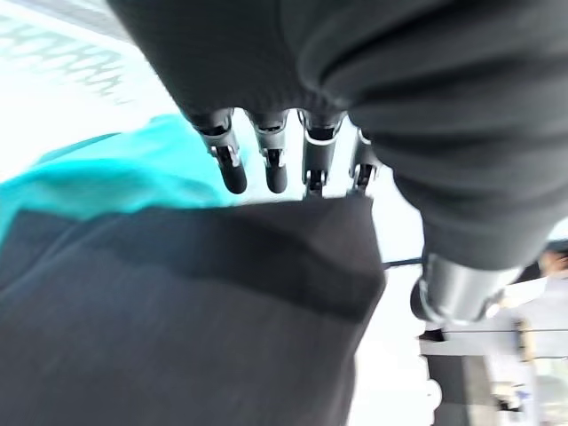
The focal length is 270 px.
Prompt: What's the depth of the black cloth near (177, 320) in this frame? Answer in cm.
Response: roughly 12 centimeters

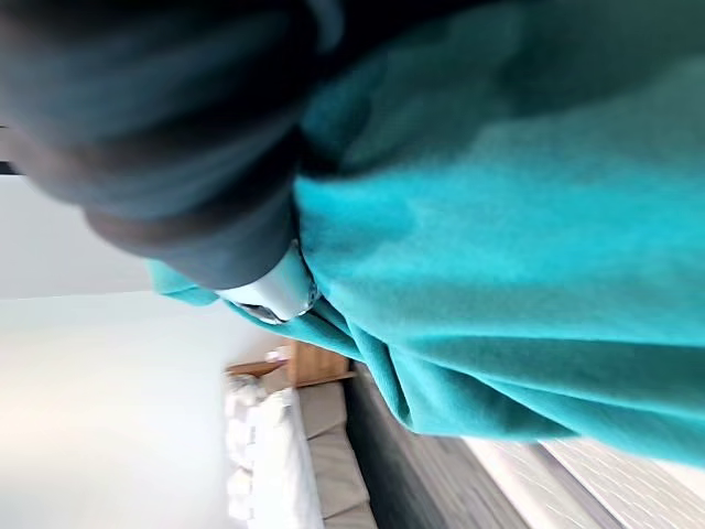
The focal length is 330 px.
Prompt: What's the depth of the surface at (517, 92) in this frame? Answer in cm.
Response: roughly 7 centimeters

